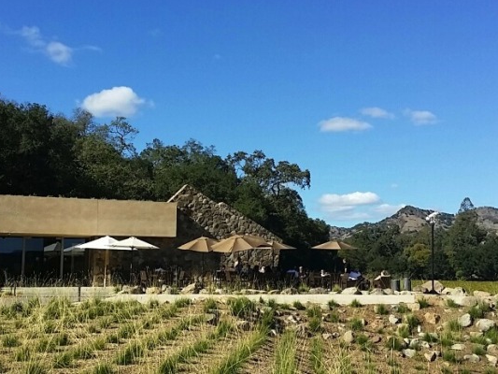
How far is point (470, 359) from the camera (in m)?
13.734
